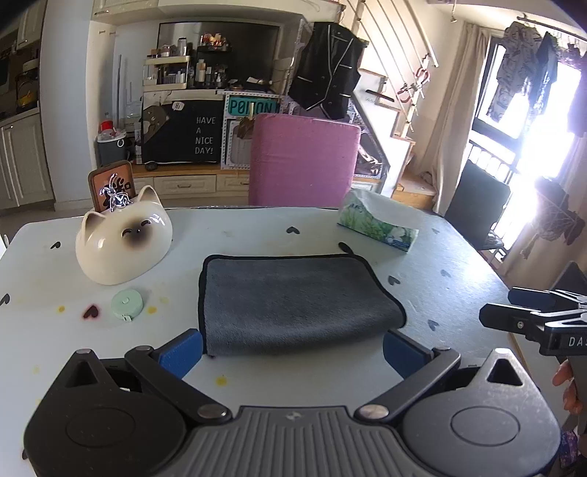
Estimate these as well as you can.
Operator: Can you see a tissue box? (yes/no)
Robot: yes
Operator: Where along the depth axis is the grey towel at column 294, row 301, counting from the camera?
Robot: 40.0 cm
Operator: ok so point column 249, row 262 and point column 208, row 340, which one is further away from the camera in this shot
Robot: point column 249, row 262
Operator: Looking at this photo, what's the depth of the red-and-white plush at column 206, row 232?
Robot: not visible
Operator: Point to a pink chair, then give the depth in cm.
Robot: column 303, row 158, 168.0 cm
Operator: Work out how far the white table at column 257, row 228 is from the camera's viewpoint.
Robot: 54.1 cm
